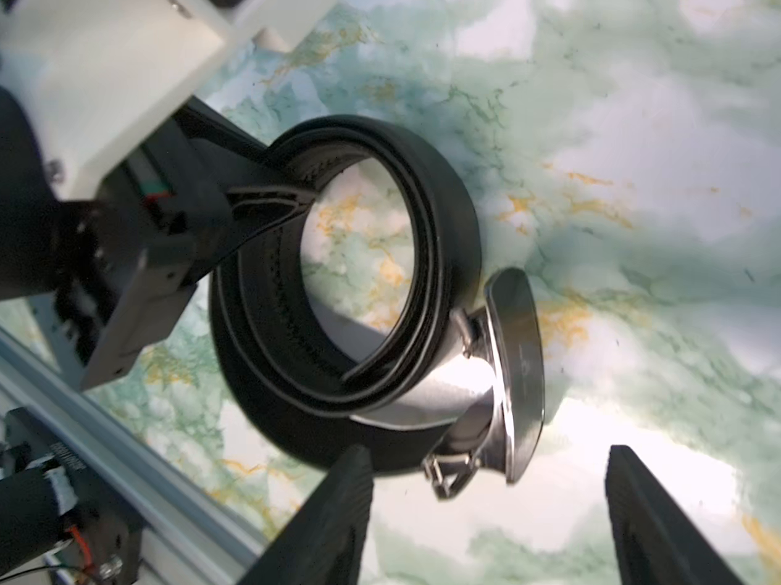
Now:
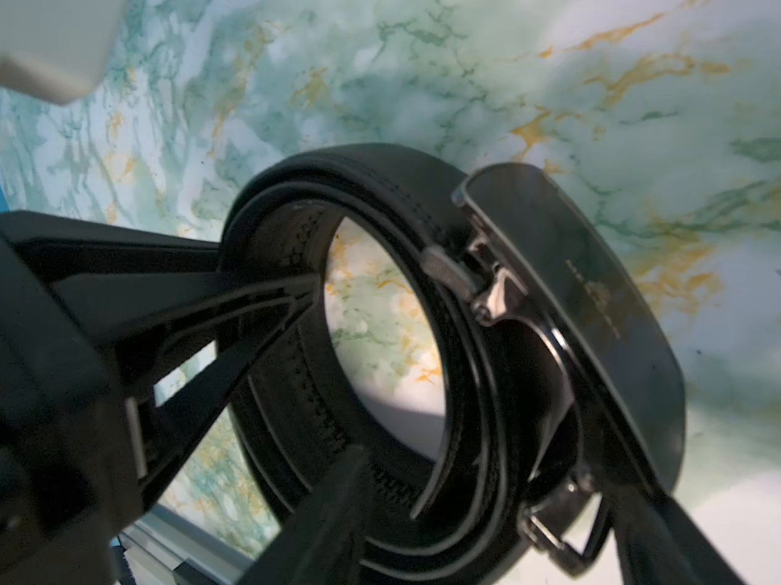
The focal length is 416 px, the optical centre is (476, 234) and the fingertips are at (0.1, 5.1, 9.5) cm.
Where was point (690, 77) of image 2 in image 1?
[614, 222]
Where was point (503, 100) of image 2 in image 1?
[511, 176]
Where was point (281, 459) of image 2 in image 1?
[242, 312]
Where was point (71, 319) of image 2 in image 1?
[207, 170]
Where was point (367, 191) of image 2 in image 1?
[415, 175]
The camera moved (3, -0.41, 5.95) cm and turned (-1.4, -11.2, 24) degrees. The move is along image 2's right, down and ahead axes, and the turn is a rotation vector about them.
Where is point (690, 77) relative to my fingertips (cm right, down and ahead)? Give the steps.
In image 1: (614, 222)
Lens distortion: small, but non-square pixels can throw off triangulation
Depth ≈ 9.2 cm
Right of the camera ≈ 4.7 cm
Down from the camera ≈ -3.2 cm
Offset = (right, down, depth) − fingertips = (4.7, -3.2, 9.2) − (0.1, 5.1, 9.5) = (4.6, -8.3, -0.3) cm
Would the fingertips close on that exact spot? no
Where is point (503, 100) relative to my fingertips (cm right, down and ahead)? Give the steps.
In image 1: (511, 176)
Lens distortion: small
Without the rotation = (511, 176) rotated by (1.4, 11.2, -24) degrees = (563, 137)
Disparity in x = 563 − 503 = 60 px
Pixels from centre = 563 − 476 = 87 px
Depth = (focal length × move right − pixels from centre × move ahead) / disparity = (416 × 3 − 87 × 5.95) / 60 = (1248 − 517.65) / 60 = 730.35 / 60 = 12.2 cm
Right of the camera ≈ 0.8 cm
Down from the camera ≈ -3.7 cm
Offset = (right, down, depth) − fingertips = (0.8, -3.7, 12.2) − (0.1, 5.1, 9.5) = (0.7, -8.8, 2.7) cm
Would the fingertips close on that exact spot? no
